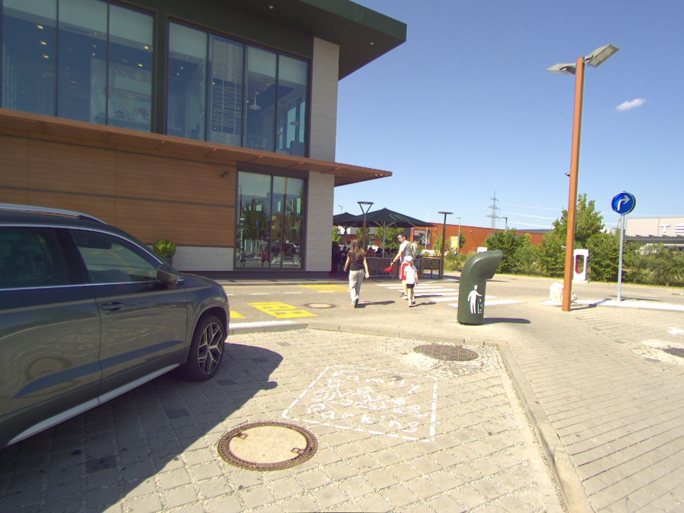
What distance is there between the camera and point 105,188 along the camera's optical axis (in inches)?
485

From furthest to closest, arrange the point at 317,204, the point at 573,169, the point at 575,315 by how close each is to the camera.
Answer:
the point at 317,204 > the point at 573,169 > the point at 575,315

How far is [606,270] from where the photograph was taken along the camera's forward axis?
82.5 ft

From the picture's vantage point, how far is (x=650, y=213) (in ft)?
245

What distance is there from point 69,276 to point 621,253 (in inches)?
1117

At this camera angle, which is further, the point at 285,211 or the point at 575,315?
the point at 285,211

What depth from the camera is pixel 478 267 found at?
7.71m

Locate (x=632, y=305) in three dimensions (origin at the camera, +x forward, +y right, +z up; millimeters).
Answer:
(11323, 7792, -1256)

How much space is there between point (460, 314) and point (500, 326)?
2.38ft

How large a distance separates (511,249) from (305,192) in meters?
20.6

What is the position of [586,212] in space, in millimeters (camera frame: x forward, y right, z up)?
(30498, 17643, 3027)

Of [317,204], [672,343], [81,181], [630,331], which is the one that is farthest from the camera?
[317,204]

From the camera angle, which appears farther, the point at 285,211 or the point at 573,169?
the point at 285,211

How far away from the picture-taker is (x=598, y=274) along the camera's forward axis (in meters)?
25.5

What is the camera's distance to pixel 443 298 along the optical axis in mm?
11229

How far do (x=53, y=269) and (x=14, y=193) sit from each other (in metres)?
11.0

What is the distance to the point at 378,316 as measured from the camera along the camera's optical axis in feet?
26.0

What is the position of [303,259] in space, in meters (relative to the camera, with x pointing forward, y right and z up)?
(15.85, -1.47, -0.12)

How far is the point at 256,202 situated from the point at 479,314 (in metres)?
28.6

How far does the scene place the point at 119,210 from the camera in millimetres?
12522

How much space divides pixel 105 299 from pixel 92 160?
36.0 feet

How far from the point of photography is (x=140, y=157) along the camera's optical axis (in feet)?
41.9
